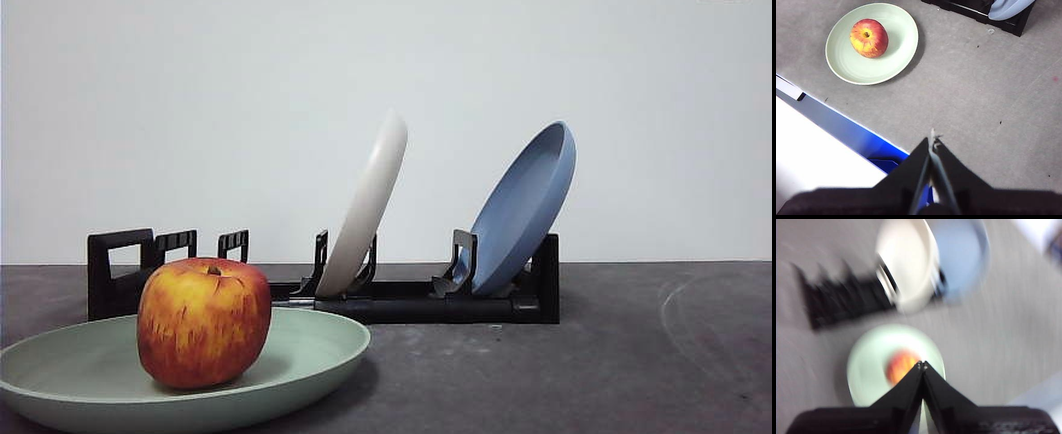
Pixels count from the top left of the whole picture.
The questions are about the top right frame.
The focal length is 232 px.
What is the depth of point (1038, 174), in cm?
38.3
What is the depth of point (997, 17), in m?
0.422
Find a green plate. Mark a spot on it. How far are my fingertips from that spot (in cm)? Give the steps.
Where the fingertips would meet: pixel (931, 143), depth ~ 13.4 cm
Green plate: pixel (894, 42), depth ~ 50.7 cm
Ahead = object depth - fingertip depth = 50.7 - 13.4 = 37.3 cm
Right of the fingertips ~ -8.1 cm
Down from the fingertips ~ -14.7 cm
Total distance = sqrt(ahead**2 + right**2 + down**2) = sqrt(37.3**2 + (-8.1)**2 + (-14.7)**2) = 40.9 cm
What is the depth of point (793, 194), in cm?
42.2
